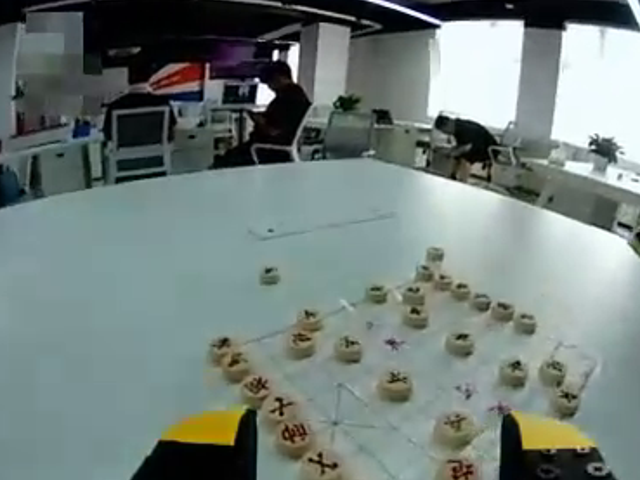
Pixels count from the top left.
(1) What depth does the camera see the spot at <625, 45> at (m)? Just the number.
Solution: 2.657
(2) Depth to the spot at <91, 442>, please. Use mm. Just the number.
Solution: 198
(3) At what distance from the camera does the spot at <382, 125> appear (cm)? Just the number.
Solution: 390.9
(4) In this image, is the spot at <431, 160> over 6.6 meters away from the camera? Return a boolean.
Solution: false
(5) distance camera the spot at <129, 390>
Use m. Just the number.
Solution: 0.256
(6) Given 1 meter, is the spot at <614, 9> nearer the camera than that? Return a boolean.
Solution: false
